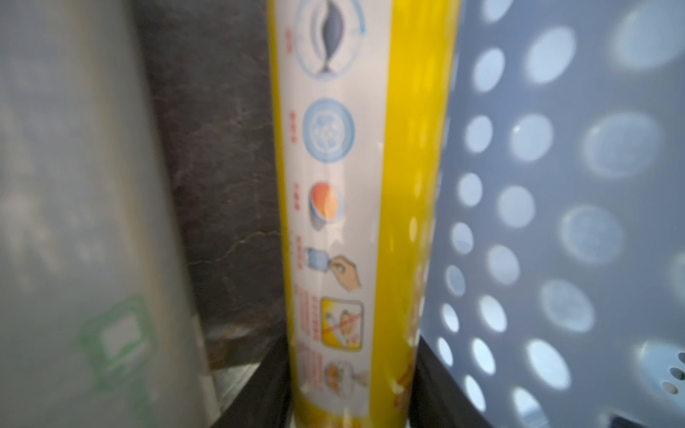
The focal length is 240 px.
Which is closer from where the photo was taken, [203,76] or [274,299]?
[203,76]

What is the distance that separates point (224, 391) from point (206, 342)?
24 mm

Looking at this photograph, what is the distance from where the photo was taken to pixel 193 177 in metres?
0.070

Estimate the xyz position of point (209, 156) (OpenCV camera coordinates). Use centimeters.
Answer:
(-3.9, -1.5, 6.9)

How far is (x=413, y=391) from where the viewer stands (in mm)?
75

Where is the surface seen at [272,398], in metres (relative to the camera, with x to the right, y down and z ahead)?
(-0.020, 0.048, 0.066)

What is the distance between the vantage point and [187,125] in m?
0.066

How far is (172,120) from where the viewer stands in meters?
0.064

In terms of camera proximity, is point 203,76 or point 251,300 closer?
point 203,76

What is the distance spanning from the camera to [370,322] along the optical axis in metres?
0.054

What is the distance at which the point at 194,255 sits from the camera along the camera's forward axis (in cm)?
7.6

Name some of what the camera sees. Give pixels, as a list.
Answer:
- yellow roll [356,192]
- basket [555,229]

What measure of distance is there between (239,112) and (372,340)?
0.066m

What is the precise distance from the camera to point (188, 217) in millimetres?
72

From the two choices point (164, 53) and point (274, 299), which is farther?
point (274, 299)

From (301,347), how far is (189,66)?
73mm

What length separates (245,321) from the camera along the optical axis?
0.289 ft
